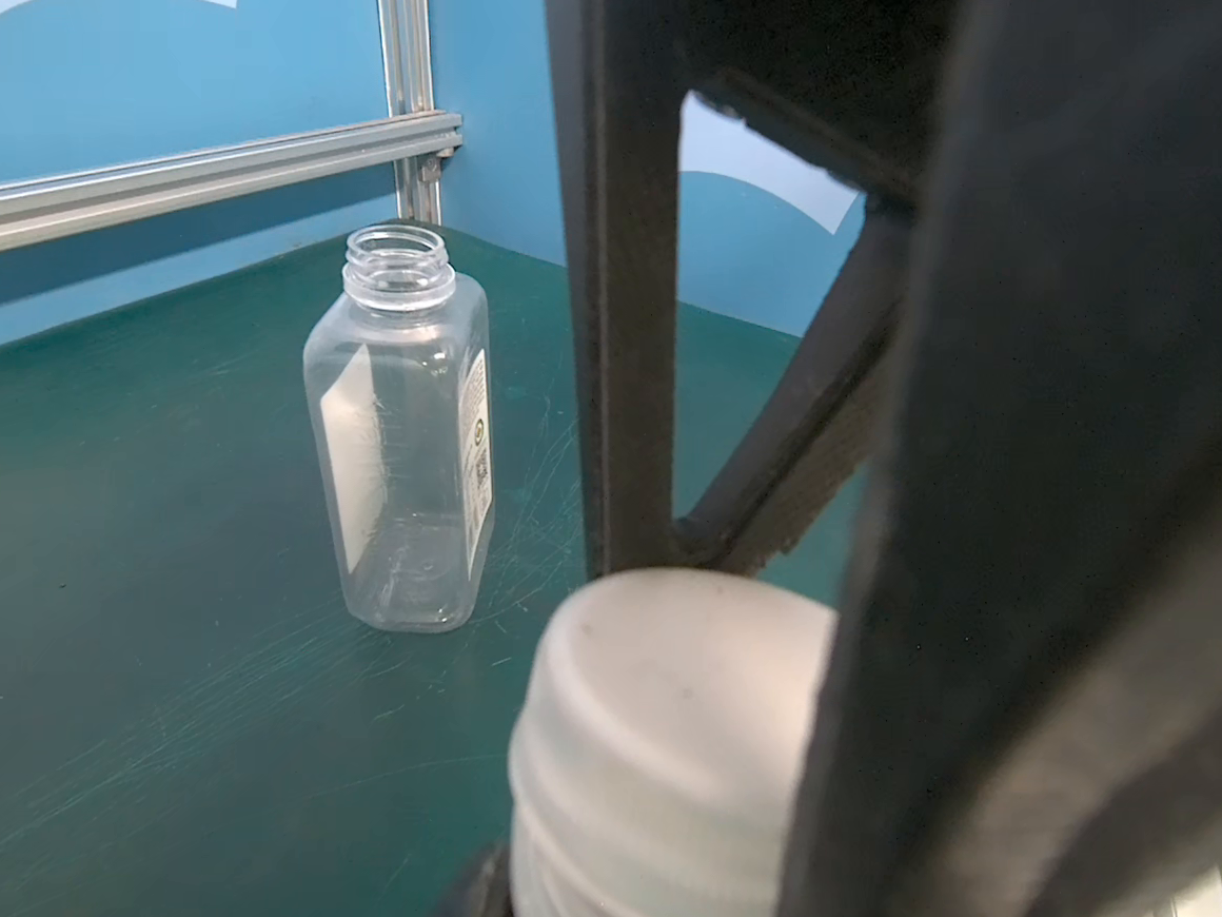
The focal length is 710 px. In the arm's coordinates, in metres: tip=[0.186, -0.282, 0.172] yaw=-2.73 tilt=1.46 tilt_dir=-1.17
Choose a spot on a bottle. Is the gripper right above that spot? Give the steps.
Bottle: pixel (394, 356)
Where the gripper would land: (694, 853)
Gap right in the image ≈ -0.102 m
Gap up in the image ≈ 0.176 m
Image right, in the arm's axes = (cos(yaw), sin(yaw)) = (cos(-2.73), sin(-2.73)) = (-0.916, -0.400)
Image up, in the arm's axes = (-sin(yaw), cos(yaw)) = (0.400, -0.916)
Move = gap right * image right + gap up * image up = -0.102 * (-0.916, -0.400) + 0.176 * (0.400, -0.916) = (0.164, -0.120) m
Goal = tip + move = (0.186, -0.282) + (0.164, -0.120) = (0.350, -0.402) m
Distance to move = sqrt(0.164^2 + (-0.120)^2) = 0.203 m
Lined up (within 0.02 m)? 0.203 >= 0.02, so no
